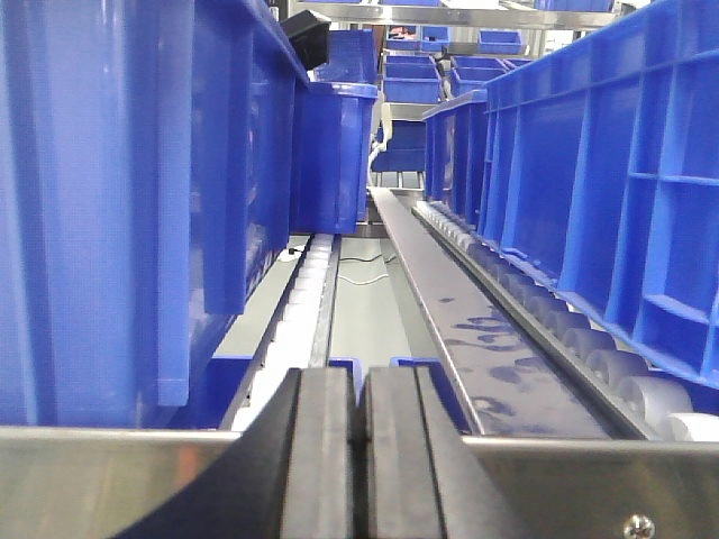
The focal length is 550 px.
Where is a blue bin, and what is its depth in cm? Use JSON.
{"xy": [333, 117], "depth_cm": 62.9}
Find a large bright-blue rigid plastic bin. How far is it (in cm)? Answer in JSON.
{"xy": [146, 135], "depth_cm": 18.7}
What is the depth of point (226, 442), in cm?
18.2
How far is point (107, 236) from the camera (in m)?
0.180
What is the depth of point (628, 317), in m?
0.275
